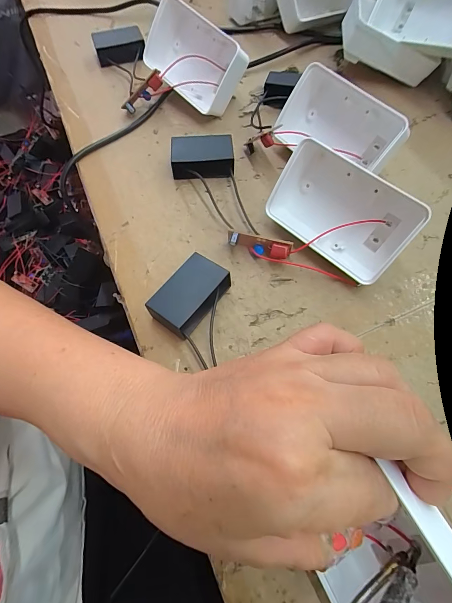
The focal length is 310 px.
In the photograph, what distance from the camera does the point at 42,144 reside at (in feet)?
2.08

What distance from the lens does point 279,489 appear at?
0.296ft

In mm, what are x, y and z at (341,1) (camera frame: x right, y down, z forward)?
(125, -325, 340)

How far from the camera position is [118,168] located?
10.32 inches

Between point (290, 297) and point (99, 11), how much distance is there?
41.5 cm

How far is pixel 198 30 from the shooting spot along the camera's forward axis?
268 mm

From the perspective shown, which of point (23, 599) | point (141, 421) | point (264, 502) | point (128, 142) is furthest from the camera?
point (128, 142)

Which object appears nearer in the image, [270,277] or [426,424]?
[426,424]

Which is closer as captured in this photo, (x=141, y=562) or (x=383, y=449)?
(x=383, y=449)

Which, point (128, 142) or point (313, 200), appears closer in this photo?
point (313, 200)

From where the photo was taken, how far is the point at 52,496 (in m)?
0.23

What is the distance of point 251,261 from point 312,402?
0.13 m

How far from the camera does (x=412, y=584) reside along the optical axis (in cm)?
11.7

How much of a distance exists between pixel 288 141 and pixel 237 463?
9.26 inches

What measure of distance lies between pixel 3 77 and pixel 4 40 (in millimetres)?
73

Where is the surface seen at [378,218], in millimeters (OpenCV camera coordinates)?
(99, -54, 204)

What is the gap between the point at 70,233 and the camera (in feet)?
1.83

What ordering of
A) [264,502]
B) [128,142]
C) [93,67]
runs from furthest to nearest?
1. [93,67]
2. [128,142]
3. [264,502]

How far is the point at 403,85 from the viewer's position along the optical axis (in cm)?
30.3

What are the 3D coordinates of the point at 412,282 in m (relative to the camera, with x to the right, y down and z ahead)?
(0.126, -0.013, 0.212)

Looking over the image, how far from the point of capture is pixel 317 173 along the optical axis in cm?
21.8

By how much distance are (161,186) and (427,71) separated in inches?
10.56

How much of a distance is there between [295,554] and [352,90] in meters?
0.27
